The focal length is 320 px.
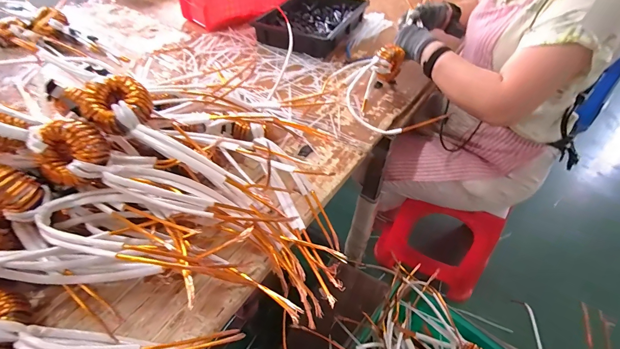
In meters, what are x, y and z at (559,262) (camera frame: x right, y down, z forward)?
(1.529, 0.539, 1.958)

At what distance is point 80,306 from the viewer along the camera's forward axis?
390 mm

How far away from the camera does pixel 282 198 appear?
507 mm

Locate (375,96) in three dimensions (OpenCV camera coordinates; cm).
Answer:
(15.3, -18.3, 74.9)

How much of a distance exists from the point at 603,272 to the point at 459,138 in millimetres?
1647

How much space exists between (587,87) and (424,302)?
0.58m

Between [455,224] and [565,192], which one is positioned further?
[565,192]

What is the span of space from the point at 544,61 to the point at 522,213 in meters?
2.00

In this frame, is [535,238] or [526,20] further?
[535,238]

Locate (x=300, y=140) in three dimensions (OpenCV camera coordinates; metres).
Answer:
(-0.018, -0.065, 0.613)

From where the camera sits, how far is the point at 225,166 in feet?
1.85

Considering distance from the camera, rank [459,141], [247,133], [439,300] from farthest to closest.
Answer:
[459,141], [439,300], [247,133]

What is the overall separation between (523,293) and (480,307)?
30.7 cm

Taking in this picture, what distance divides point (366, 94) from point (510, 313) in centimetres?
211.7

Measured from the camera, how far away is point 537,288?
6.642ft

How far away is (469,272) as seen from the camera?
41.92 inches

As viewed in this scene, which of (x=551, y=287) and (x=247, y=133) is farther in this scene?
(x=551, y=287)

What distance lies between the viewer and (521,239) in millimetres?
2169

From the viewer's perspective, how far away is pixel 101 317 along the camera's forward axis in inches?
14.97

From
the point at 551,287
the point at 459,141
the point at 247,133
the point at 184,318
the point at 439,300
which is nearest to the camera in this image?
the point at 184,318

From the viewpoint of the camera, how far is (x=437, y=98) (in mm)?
980

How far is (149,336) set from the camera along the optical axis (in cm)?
36.6

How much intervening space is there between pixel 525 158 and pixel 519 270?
1.79m
